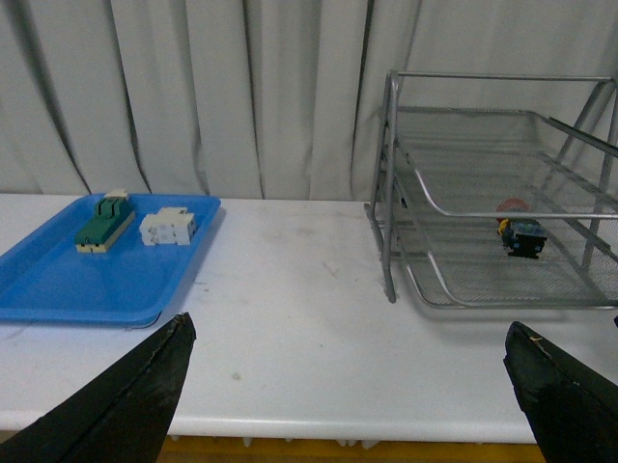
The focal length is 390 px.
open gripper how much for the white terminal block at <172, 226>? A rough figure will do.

84 mm

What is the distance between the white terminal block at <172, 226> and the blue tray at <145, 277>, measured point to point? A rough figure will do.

94 mm

